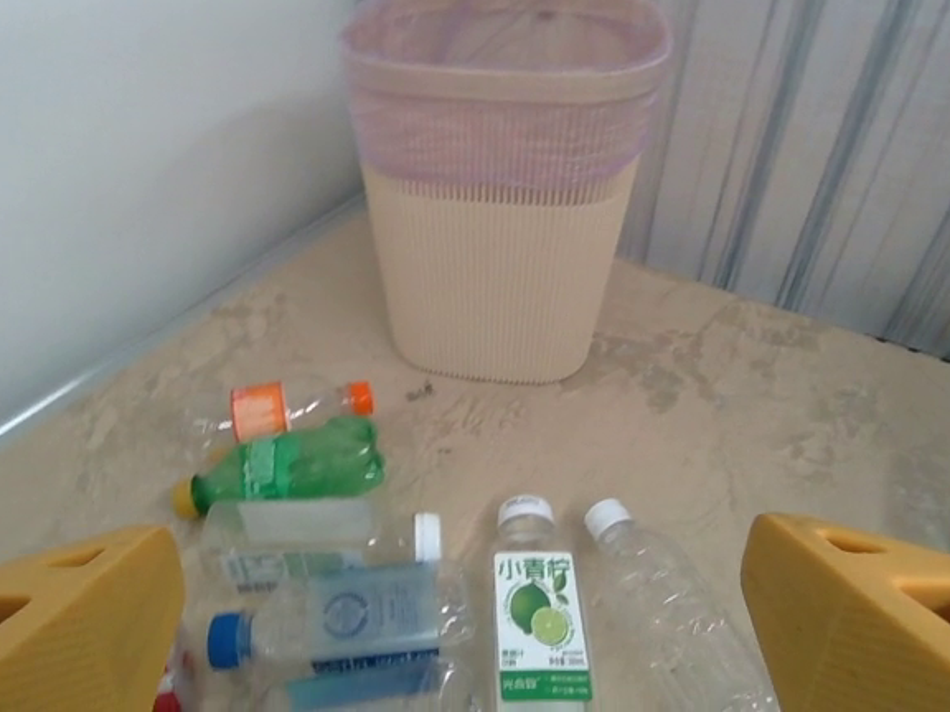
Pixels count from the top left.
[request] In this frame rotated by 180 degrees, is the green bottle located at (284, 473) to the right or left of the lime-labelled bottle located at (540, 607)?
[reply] Right.
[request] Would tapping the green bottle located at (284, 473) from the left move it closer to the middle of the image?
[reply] Yes.
